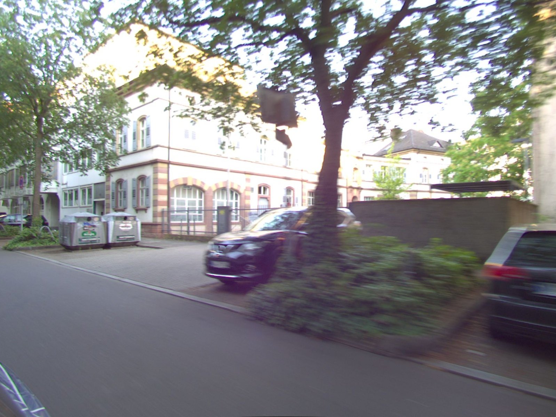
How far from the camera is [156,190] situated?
20.2 meters

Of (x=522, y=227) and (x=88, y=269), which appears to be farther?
(x=88, y=269)

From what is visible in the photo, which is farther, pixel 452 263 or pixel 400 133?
pixel 400 133

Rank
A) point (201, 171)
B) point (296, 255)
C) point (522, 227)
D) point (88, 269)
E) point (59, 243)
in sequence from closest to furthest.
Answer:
point (522, 227), point (296, 255), point (88, 269), point (59, 243), point (201, 171)

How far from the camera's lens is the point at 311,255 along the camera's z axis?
6326 millimetres

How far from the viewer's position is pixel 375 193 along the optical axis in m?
40.1

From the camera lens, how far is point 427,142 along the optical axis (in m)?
46.5

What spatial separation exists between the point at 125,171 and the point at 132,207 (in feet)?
8.51

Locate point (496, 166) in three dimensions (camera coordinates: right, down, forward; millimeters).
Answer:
(16853, -3108, 26446)

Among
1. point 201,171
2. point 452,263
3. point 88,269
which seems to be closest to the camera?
point 452,263

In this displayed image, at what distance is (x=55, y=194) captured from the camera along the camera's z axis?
32969mm

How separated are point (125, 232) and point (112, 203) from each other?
9111mm

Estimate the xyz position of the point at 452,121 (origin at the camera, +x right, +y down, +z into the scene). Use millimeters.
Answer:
(4643, -2238, 9100)

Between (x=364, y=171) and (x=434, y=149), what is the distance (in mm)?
11926

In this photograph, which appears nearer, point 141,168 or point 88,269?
point 88,269

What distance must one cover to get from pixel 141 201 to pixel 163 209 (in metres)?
2.67

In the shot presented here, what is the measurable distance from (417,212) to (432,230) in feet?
2.22

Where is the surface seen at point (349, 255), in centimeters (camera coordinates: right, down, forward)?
(115, 74, 557)

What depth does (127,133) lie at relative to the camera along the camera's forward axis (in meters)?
22.9

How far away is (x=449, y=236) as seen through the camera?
9756 millimetres

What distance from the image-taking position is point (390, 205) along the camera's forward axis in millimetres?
10955

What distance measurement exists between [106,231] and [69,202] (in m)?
17.7

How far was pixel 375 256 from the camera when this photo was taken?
17.9ft
